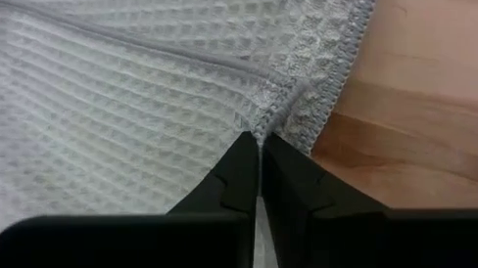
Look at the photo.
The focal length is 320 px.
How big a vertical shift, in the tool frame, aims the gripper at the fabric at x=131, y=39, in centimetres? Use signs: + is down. -2.8
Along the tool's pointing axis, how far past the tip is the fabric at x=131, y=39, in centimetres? 5.1
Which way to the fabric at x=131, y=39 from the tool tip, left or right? left
